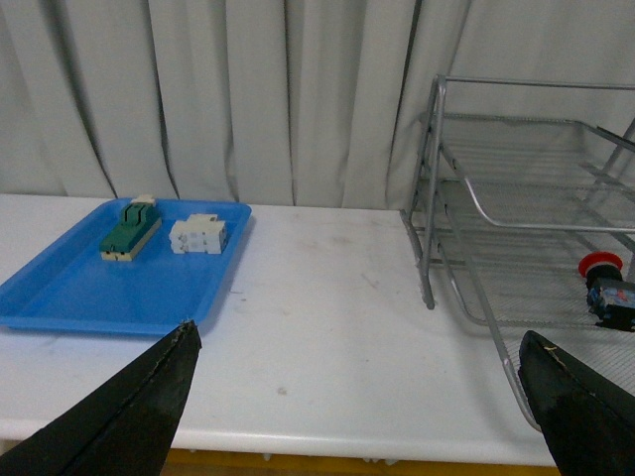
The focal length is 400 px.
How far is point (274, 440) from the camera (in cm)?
35.8
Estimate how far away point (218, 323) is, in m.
0.482
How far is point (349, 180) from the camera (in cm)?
70.8
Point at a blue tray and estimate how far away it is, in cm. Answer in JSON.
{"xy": [90, 288], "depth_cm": 53.2}
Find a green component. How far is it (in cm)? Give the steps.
Pixel: (130, 231)
Edges: (107, 259), (154, 203)
Apparent span = √((154 − 107)² + (259 − 203)²) = 73 px
Real span ≈ 11.3 cm
Distance = focal length × real span / apparent span = 400 × 11.3 / 73 = 61.9 cm
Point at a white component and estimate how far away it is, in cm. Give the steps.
Pixel: (199, 237)
Edges: (170, 232), (226, 234)
Apparent span = √((226 − 170)² + (234 − 232)²) = 56 px
Real span ≈ 8.1 cm
Distance = focal length × real span / apparent span = 400 × 8.1 / 56 = 57.9 cm
